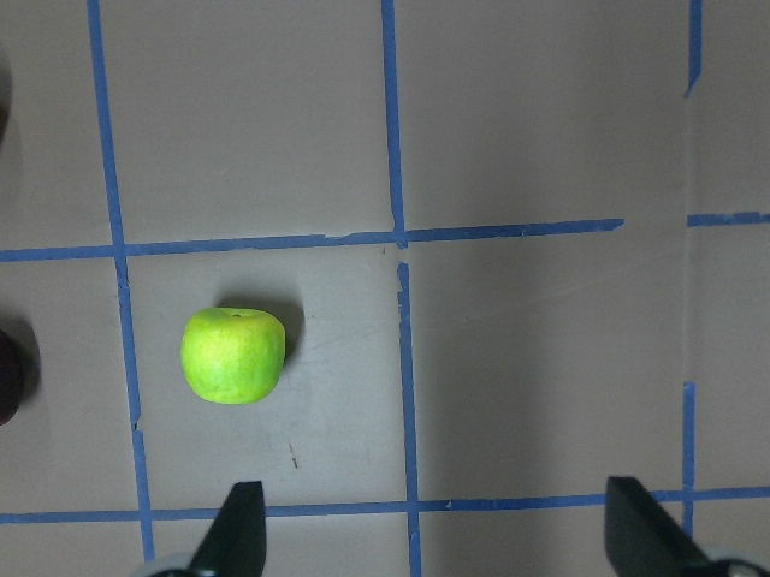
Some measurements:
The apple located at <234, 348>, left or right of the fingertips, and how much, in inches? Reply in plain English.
With respect to the gripper tips, the lateral displacement of the apple located at <234, 348> is 5.0 inches to the left.
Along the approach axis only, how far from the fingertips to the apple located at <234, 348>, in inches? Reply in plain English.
Only counting the approach direction, the apple located at <234, 348> is forward of the fingertip plane by 9.6 inches.
